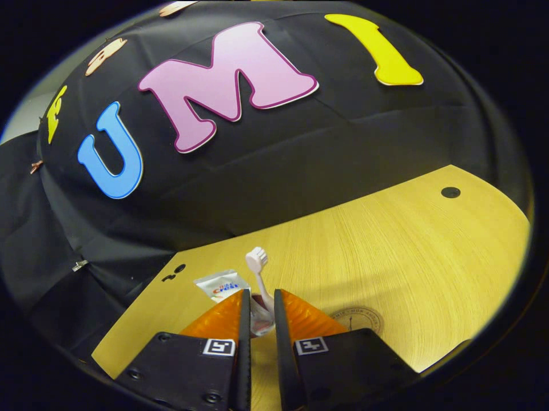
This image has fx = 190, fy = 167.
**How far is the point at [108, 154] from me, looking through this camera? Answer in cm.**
37.2

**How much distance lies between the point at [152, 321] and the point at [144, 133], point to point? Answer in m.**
0.566

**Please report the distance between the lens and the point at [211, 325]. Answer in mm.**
81

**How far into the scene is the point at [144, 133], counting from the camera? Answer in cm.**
35.2

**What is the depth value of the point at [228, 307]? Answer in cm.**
10.5

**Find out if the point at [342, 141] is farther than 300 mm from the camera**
Yep

